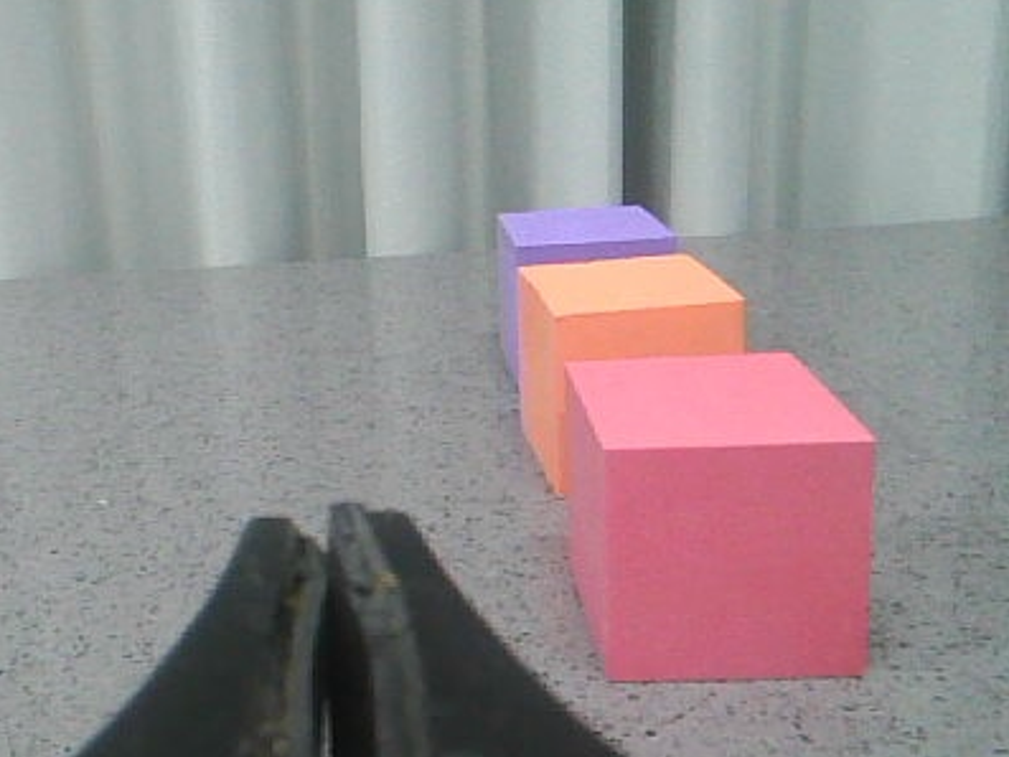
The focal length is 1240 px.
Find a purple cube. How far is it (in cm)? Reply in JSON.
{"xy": [532, 237], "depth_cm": 48.0}
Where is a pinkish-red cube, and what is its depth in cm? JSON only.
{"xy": [717, 466], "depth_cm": 27.9}
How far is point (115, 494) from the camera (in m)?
0.419
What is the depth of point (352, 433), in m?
0.456
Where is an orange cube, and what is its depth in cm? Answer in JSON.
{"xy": [639, 306], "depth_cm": 37.8}
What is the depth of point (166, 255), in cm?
73.6
